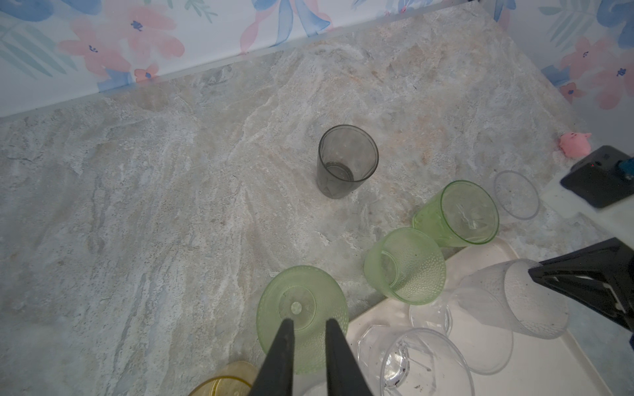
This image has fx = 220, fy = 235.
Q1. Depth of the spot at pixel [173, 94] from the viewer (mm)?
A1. 354 millimetres

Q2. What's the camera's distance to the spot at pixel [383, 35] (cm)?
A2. 45.9 centimetres

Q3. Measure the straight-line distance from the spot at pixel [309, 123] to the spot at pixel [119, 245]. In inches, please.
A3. 12.1 inches

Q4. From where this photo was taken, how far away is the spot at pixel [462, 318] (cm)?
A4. 29.7 centimetres

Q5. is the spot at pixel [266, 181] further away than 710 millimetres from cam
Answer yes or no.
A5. no

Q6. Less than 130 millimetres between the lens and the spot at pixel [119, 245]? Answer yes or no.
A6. no

